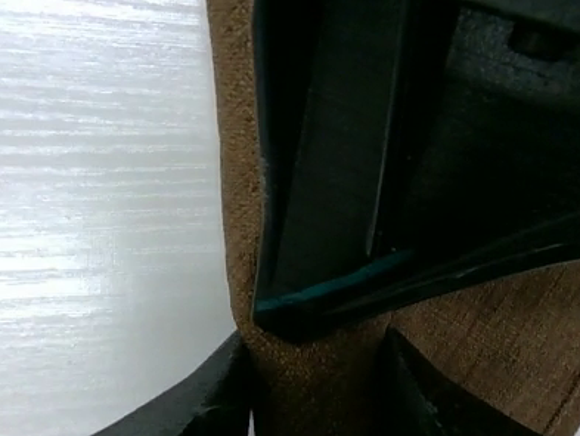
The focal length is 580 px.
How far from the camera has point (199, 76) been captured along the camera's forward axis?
143mm

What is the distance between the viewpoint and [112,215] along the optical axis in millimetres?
142

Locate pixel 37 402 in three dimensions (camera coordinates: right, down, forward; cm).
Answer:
(-6.3, 4.6, 14.4)

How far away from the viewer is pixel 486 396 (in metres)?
0.16

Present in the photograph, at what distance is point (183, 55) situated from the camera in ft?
0.47

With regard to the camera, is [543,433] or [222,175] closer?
[222,175]

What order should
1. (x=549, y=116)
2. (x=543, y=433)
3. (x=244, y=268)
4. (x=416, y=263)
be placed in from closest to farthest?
(x=549, y=116), (x=416, y=263), (x=244, y=268), (x=543, y=433)

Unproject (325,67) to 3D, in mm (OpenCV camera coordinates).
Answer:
(5, -22, 87)

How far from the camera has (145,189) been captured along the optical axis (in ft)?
0.47

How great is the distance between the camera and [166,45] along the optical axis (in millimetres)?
141

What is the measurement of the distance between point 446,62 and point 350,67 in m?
0.01

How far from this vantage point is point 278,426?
13.6 centimetres

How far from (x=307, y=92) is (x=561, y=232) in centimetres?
4.3

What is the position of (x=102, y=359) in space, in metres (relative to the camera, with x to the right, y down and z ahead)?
(-0.047, 0.036, 0.146)

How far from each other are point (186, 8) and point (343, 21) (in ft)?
0.23

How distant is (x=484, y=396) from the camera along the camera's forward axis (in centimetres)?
16.3

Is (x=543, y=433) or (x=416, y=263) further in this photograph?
(x=543, y=433)

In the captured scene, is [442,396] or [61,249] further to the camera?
[61,249]

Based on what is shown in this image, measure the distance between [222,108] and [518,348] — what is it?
0.11 meters

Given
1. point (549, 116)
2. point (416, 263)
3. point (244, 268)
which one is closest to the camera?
point (549, 116)

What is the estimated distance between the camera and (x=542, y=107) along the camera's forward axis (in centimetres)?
7.4

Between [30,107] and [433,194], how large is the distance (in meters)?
0.10

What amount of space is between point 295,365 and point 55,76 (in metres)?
0.09
